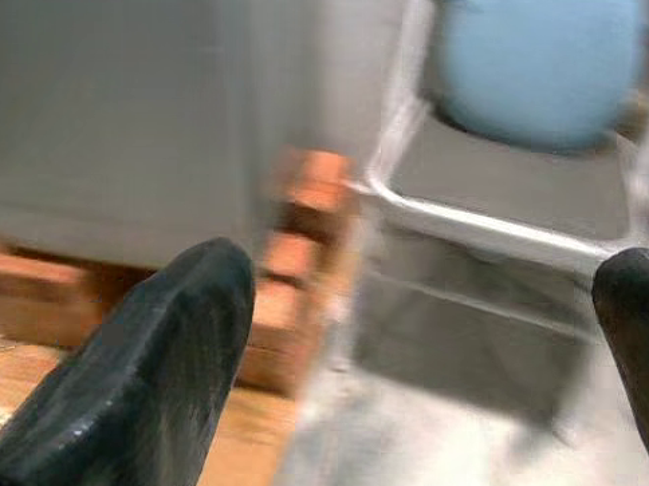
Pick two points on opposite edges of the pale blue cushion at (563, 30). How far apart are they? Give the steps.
Real size ≈ 29.4 cm
Opposite edges: (442, 23), (645, 36)
Size in the image = √((645 - 442)² + (36 - 23)²) = 203 px
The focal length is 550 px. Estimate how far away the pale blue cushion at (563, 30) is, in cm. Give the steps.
Distance = focal length × real size / size in the image = 550 × 29.4 / 203 = 79.7 cm
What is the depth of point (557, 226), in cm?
72.3
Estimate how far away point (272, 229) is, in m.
0.912
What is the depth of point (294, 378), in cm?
93.0
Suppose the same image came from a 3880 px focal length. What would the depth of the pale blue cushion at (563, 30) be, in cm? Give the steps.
Distance = focal length × real size / size in the image = 3880 × 29.4 / 203 = 561.9 cm
